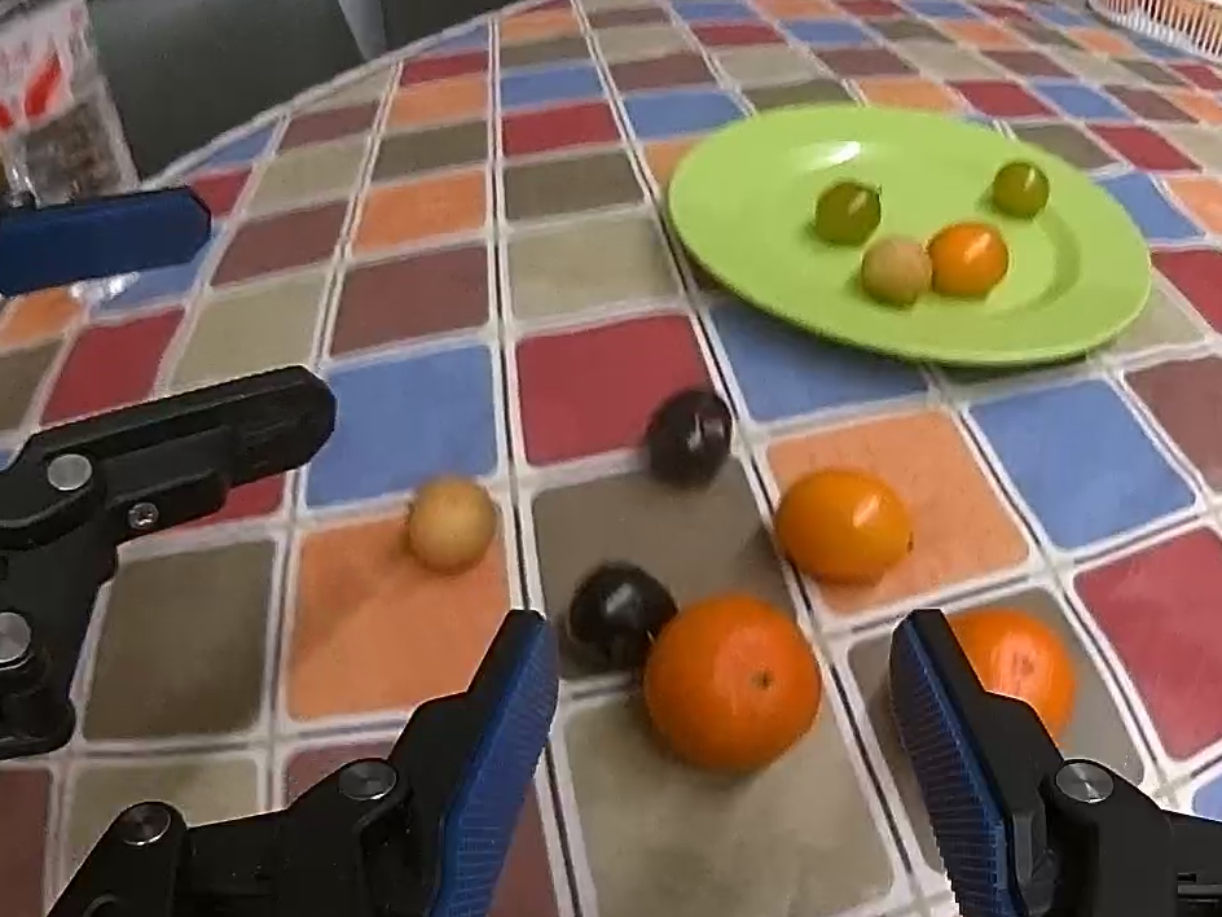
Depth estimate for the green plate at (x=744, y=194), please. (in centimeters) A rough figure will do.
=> 36 centimeters.
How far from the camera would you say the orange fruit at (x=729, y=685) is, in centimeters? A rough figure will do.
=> 17 centimeters.
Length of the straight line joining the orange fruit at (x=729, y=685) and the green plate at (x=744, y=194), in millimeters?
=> 254 millimeters.
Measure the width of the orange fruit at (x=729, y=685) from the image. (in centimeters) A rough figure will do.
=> 4 centimeters.
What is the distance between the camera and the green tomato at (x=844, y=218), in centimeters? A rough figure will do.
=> 33 centimeters.
